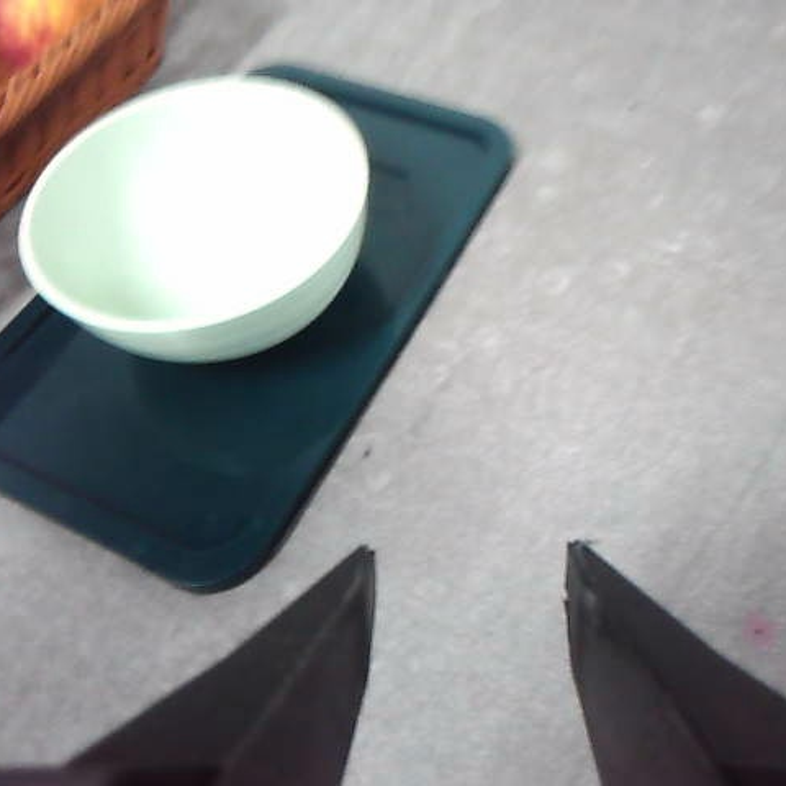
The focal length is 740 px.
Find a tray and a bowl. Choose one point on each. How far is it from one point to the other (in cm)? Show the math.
Tray: at (185, 467), depth ≈ 29.3 cm
Bowl: at (194, 228), depth ≈ 34.0 cm
Gap in the image plane ≈ 10.5 cm
Depth gap = 34.0 - 29.3 = 4.7 cm
Straight-line distance = √(gap in the image plane² + depth gap²) = √(10.5² + 4.7²) = 11.5 cm
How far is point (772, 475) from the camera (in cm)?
28.6
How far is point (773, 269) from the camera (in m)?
0.338
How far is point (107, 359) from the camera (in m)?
0.322
